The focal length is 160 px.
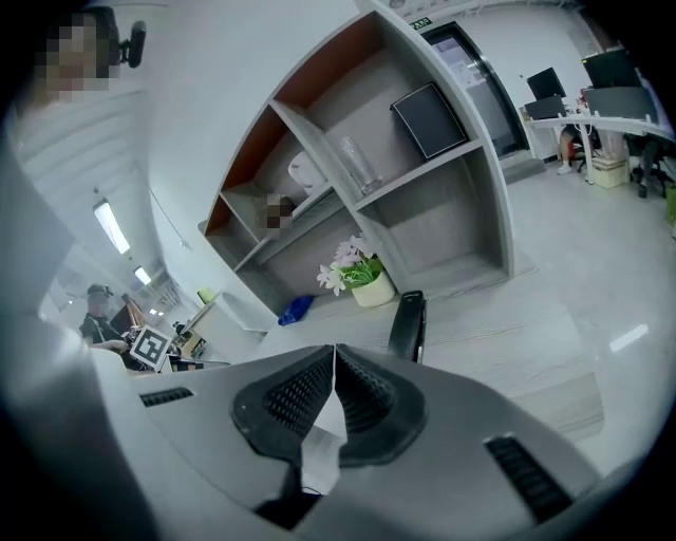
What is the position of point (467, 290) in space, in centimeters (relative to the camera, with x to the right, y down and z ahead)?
(29.6, 4.8, 30.5)

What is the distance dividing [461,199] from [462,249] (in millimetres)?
143

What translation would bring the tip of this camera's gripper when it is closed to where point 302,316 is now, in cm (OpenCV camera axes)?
(-14.9, 15.5, 56.8)

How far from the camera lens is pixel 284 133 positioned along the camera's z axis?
1.146 ft

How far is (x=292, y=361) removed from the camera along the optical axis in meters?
0.078

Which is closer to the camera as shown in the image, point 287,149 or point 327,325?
point 287,149

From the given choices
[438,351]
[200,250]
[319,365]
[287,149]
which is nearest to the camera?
[319,365]

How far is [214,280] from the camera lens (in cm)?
138.8

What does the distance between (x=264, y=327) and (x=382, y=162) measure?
1.778 metres

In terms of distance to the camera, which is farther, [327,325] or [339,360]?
[327,325]

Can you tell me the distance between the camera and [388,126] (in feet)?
0.911

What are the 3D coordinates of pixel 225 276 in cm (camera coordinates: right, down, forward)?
(-97.0, 6.2, 120.8)

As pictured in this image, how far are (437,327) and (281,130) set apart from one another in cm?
60.2

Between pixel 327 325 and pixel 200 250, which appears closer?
pixel 327 325

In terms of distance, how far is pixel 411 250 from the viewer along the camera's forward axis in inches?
17.55

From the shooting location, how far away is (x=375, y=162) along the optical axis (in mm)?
335

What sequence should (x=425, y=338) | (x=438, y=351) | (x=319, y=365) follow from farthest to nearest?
(x=425, y=338) → (x=438, y=351) → (x=319, y=365)

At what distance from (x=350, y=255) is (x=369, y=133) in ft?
1.027

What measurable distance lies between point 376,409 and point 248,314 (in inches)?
70.82

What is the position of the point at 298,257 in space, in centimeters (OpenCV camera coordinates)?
(-16.3, -4.9, 63.9)

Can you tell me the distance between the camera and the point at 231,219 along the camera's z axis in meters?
0.638

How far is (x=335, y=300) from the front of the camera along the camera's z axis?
620mm

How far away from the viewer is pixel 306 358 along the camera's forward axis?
84 millimetres

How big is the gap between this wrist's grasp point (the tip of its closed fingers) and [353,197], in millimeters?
291

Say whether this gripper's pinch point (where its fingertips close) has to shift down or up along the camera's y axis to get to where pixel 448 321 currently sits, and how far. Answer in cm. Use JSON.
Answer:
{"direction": "down", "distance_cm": 5.6}

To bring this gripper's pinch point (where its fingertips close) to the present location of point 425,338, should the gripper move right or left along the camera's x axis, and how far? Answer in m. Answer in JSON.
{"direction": "right", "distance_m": 0.184}

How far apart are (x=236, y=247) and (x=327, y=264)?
1.515 ft
